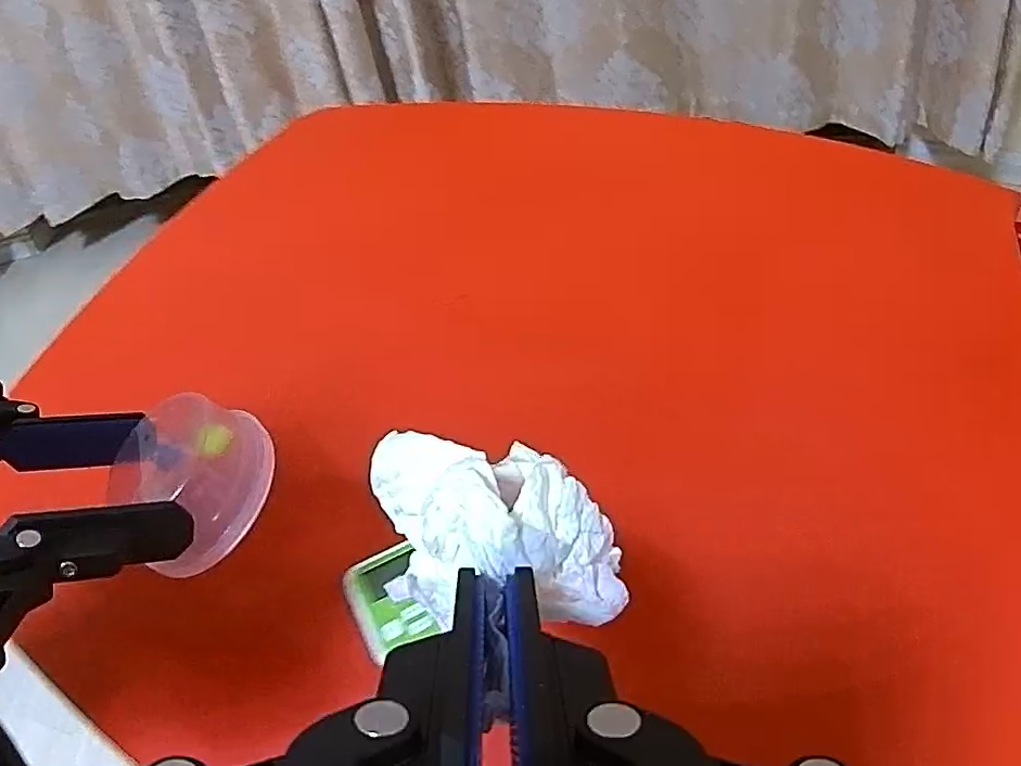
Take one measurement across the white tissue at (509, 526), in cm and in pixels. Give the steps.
Real size ≈ 4.5 cm
Edge pixels: (399, 530), (610, 524)
Size in the image = √((610 − 399)² + (530 − 524)²) = 211 px
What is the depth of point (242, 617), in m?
0.257
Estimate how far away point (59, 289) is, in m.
1.496
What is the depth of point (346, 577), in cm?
25.5
